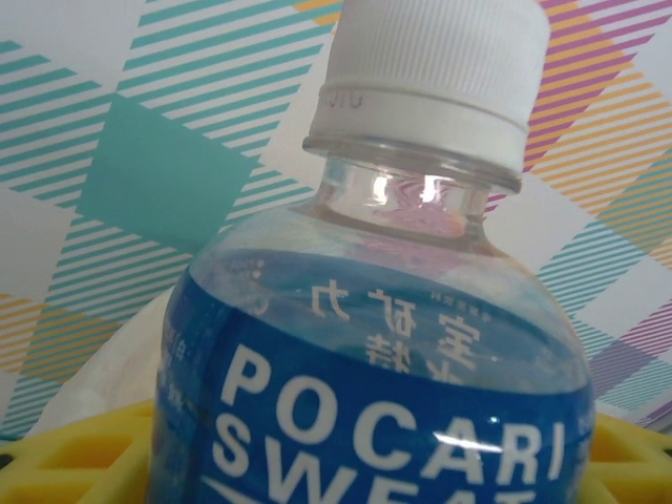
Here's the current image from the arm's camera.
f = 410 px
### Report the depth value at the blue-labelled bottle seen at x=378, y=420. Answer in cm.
About 5 centimeters.

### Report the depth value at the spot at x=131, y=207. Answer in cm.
About 27 centimeters.

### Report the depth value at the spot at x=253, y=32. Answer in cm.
About 22 centimeters.

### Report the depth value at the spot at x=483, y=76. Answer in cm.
About 7 centimeters.

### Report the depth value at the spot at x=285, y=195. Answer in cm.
About 28 centimeters.

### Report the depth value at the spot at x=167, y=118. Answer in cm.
About 24 centimeters.

